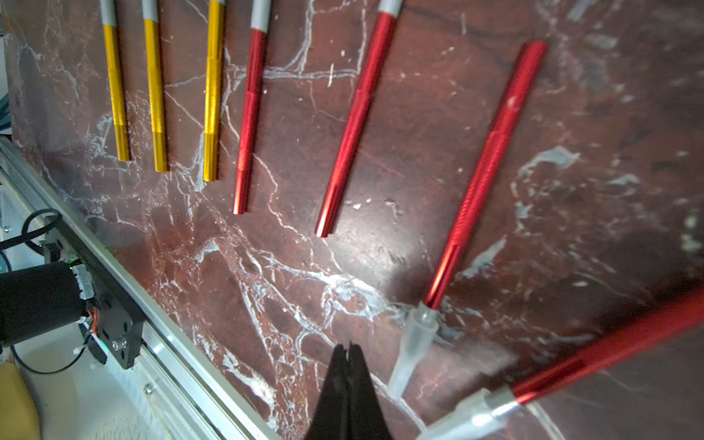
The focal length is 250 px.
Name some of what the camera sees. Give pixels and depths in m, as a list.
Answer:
- red knife [487,171]: 0.090 m
- cap [411,350]: 0.112 m

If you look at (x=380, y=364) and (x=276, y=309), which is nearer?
(x=380, y=364)

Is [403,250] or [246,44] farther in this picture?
[246,44]

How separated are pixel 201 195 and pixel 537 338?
0.201 m

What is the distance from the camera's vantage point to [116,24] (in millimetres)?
188

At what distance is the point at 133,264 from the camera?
23.5 cm

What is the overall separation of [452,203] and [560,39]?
0.195 feet

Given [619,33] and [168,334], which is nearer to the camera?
[619,33]

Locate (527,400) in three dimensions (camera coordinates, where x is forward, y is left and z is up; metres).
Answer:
(0.093, -0.068, -0.065)

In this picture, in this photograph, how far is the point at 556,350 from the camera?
9.3 centimetres

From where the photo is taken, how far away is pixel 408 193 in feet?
0.359

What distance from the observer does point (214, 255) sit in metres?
0.178

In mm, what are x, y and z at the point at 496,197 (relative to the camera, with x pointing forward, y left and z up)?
(95, -58, 7)

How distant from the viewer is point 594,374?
0.293ft

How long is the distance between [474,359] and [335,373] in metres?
0.067

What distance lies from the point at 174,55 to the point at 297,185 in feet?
0.412

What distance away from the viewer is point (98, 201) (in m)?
0.249

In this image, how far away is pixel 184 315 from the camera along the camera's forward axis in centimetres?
20.8
